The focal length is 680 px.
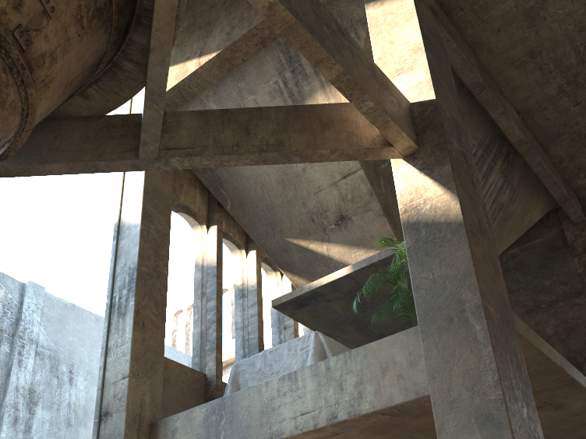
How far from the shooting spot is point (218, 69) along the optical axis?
10.8 m

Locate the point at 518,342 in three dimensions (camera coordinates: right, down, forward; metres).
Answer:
(2.02, 1.10, 6.14)

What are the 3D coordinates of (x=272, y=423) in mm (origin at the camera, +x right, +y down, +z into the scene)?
(-216, 2156, 7086)

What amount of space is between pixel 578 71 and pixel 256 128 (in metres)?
6.54

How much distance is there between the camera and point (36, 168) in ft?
22.7

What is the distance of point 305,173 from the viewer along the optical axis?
34.3 feet

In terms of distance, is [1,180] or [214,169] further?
[1,180]

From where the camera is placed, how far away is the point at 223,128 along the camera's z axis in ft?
23.5

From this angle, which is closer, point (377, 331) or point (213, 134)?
point (213, 134)

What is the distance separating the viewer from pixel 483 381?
17.8 feet

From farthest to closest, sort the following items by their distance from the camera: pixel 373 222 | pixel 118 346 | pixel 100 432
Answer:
pixel 373 222 → pixel 118 346 → pixel 100 432

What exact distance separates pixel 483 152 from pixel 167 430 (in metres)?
7.27

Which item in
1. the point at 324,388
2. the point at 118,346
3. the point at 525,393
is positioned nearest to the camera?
the point at 525,393

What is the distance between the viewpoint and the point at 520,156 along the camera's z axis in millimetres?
12815

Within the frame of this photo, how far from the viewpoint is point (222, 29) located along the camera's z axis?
1078 cm

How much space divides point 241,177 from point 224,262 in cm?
5250

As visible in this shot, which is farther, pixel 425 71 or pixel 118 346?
pixel 118 346

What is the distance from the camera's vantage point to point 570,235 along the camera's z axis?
13.6 meters

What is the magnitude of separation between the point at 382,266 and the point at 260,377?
243 cm

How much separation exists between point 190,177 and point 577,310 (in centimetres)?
1034

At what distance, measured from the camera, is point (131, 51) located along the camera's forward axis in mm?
6667

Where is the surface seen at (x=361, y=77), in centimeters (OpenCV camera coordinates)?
(62, -129, 646)

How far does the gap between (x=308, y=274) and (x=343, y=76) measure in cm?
490
